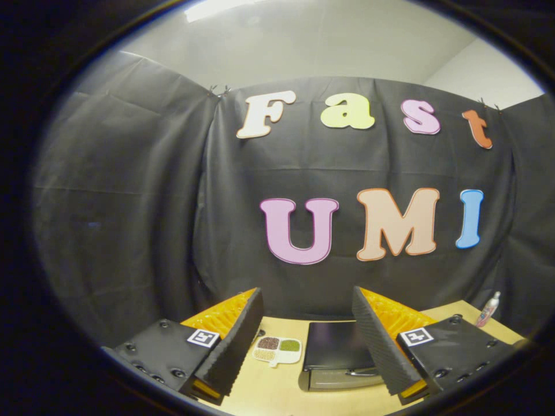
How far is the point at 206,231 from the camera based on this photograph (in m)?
0.82

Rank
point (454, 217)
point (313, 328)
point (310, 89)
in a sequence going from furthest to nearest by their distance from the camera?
point (310, 89), point (454, 217), point (313, 328)

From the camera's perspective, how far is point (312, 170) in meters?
0.70

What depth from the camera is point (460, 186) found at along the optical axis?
510 mm

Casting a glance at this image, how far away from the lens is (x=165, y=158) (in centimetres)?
67.4

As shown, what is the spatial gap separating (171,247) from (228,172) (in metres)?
0.45

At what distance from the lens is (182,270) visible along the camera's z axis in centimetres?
73.9

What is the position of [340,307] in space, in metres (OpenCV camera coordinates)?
(0.246, 0.478, 0.657)

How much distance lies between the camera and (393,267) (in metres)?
0.60

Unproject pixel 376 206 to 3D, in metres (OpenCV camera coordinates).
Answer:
(0.356, -0.009, 0.623)

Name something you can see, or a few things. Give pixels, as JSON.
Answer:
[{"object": "bench", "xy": [280, 392]}]

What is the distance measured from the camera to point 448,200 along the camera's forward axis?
532mm

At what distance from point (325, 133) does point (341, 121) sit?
0.327 ft

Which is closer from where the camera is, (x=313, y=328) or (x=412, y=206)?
(x=313, y=328)

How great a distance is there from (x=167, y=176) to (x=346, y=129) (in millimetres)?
767

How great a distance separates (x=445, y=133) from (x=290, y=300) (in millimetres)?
1107

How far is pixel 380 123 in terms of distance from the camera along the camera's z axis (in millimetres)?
622

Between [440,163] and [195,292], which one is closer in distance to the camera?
[440,163]
